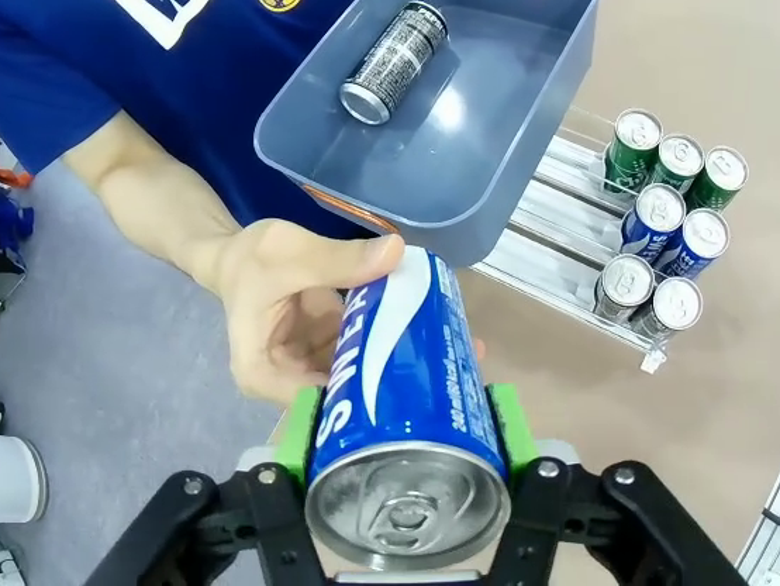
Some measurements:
### Depth-wise, which is further back, the blue can near column 400, row 373 or the black can near column 394, row 61?
The black can

### Planning a pinch grasp on the black can near column 394, row 61: how wide is it (centimetres)?
4.8 cm

